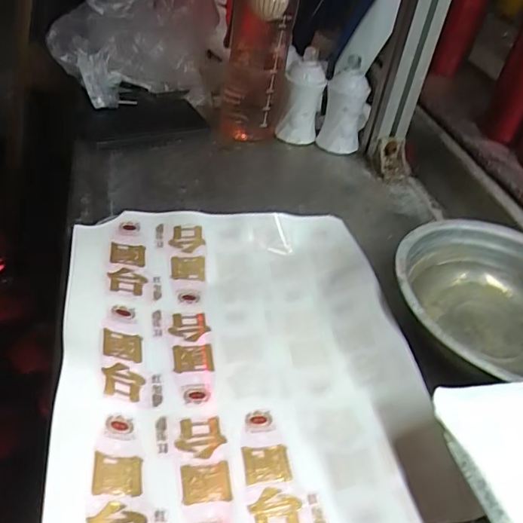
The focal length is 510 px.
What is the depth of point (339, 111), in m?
0.661
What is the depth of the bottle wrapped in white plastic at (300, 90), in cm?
69.8
